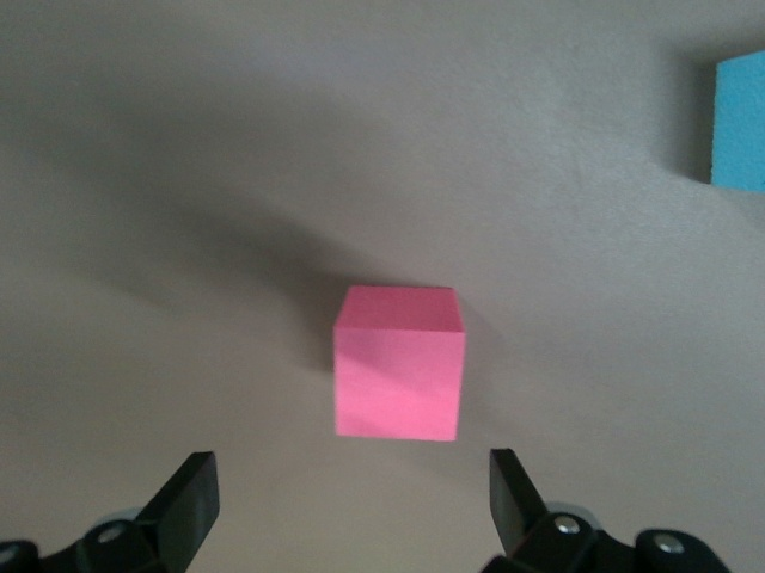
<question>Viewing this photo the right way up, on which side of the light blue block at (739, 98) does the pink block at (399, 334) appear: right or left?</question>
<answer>left</answer>
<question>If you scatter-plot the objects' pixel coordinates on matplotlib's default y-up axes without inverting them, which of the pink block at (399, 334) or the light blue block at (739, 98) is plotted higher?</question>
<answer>the pink block</answer>
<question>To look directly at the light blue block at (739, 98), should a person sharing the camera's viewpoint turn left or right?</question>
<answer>right</answer>
